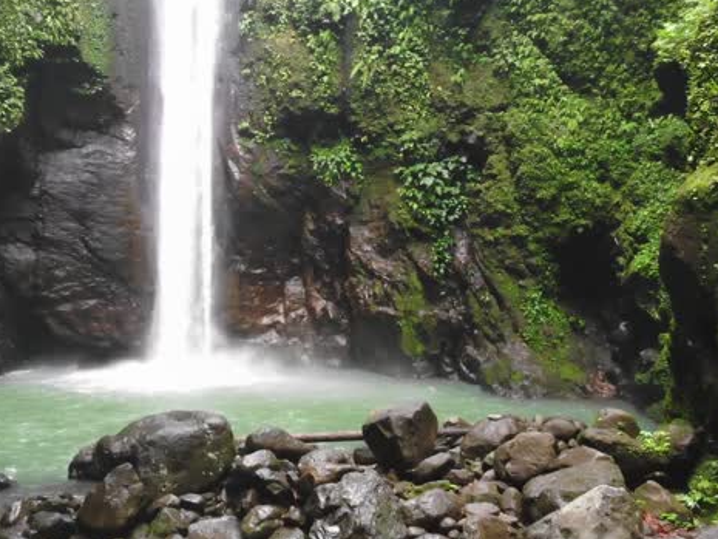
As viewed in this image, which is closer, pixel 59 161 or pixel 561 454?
pixel 561 454

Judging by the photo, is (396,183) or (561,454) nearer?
(561,454)

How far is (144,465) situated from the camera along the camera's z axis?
6.77m

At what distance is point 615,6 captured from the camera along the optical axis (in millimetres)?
13727

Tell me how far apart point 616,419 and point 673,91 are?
7025 mm

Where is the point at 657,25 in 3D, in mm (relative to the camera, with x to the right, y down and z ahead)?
(5028, -4127, 13379)

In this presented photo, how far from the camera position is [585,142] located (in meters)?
13.1

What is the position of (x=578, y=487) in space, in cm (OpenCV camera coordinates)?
(171, 171, 617)

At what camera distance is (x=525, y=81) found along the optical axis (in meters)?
13.9

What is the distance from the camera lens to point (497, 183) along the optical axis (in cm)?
1370

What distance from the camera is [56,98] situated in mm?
15119

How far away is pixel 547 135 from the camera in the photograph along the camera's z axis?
13346mm

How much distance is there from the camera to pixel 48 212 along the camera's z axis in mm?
14811

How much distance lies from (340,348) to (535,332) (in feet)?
13.6

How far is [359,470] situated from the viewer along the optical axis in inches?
259

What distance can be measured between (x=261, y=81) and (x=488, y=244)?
19.7 feet

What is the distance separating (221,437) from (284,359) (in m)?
8.42

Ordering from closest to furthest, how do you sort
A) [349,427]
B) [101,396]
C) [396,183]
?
[349,427] → [101,396] → [396,183]

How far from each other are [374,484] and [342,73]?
11.0 metres

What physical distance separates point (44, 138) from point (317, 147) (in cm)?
544

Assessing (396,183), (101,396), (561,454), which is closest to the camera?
(561,454)

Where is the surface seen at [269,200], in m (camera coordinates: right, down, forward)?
(-1.81, -1.40, 15.49)

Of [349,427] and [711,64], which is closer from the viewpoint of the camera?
[711,64]
